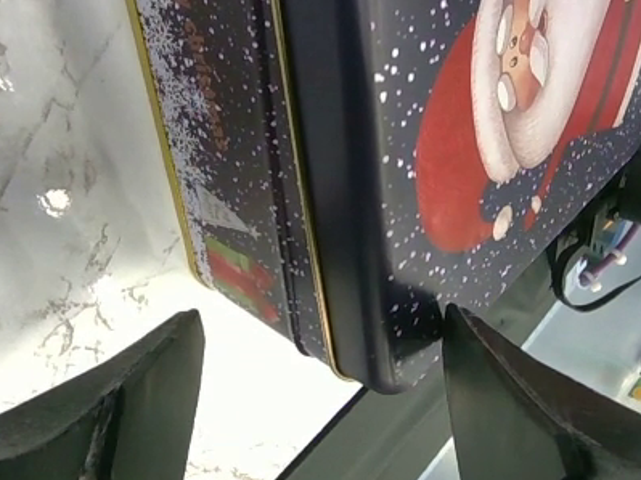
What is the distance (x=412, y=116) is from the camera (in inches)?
4.44

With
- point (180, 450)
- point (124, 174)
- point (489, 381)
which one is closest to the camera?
point (489, 381)

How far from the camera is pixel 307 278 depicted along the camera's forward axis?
0.430 feet

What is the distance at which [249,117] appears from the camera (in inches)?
4.70

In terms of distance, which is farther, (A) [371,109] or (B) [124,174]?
(B) [124,174]

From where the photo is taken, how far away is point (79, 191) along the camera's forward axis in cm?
14.7

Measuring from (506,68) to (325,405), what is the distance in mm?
177

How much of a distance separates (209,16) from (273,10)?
1.8 cm

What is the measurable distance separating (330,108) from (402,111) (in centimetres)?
1.3

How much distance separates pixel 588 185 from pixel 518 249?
0.05 meters

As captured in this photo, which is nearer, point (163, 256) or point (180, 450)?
point (180, 450)

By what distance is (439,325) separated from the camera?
0.15 m

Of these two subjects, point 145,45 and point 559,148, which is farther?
point 559,148

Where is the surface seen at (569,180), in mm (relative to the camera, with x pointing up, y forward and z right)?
(18, 186, 74)

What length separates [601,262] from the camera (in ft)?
1.60

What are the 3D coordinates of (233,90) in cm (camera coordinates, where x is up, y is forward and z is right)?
(2.8, 11.8, -1.6)

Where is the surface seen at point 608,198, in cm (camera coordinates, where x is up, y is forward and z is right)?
(2.8, 41.9, 19.3)

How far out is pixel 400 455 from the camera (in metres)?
0.34

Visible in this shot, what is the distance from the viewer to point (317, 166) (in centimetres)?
11.5

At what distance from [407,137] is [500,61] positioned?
0.107 ft

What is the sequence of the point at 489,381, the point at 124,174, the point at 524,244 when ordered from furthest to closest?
the point at 524,244 → the point at 124,174 → the point at 489,381

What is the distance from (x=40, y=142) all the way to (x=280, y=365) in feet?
0.42

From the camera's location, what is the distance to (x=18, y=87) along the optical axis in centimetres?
12.8
